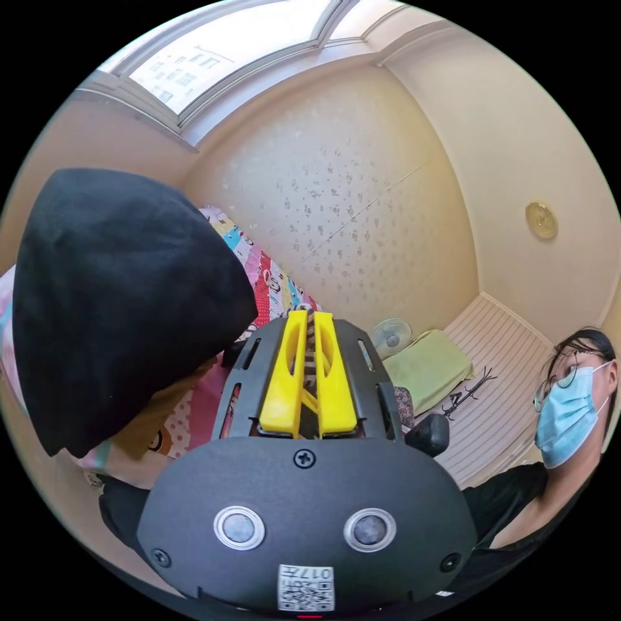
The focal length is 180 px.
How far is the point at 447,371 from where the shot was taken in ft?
6.769

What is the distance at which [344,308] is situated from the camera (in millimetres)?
2055

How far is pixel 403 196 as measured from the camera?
148.7 centimetres

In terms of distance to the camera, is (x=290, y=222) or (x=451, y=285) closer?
(x=290, y=222)

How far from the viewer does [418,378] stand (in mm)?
2240

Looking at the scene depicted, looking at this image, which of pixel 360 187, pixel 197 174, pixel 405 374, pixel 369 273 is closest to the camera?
pixel 197 174

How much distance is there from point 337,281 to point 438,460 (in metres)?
2.845

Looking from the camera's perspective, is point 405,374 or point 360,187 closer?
point 360,187

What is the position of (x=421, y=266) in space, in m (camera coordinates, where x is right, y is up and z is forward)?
(1.354, 0.618, 1.980)

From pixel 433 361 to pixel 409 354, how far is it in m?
0.385

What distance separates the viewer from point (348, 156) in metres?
1.225

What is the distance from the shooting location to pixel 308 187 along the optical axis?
1336 millimetres

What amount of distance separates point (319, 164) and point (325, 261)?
0.899 meters

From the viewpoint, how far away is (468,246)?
194.9cm

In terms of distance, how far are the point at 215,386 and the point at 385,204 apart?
6.402 ft

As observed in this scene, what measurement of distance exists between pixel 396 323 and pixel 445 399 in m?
1.471

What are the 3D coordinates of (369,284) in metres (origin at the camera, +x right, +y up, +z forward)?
(0.644, 0.355, 1.968)

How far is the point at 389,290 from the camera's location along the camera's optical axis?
2070mm

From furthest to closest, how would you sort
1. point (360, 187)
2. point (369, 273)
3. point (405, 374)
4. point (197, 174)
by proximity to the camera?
point (405, 374)
point (369, 273)
point (360, 187)
point (197, 174)

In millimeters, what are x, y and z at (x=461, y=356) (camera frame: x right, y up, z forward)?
(2174, -571, 2095)

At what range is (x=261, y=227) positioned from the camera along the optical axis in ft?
4.714

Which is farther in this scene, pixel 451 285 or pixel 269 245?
pixel 451 285

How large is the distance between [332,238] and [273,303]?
1.003m
